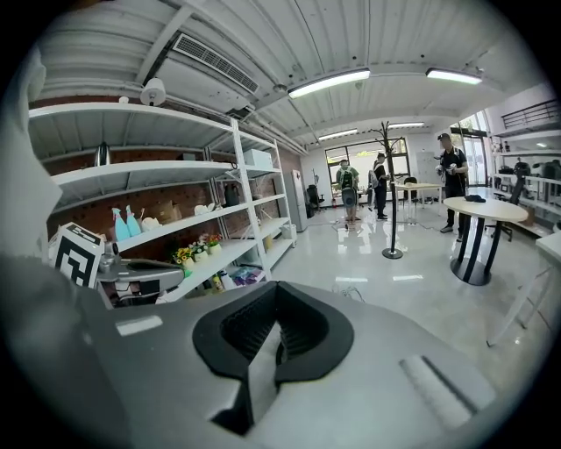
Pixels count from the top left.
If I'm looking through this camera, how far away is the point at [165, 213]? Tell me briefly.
0.90 m.
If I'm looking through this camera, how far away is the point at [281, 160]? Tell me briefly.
3.89 m.
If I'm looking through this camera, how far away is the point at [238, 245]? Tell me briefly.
1.35 m.
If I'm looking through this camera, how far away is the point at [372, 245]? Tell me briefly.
1.84 m.
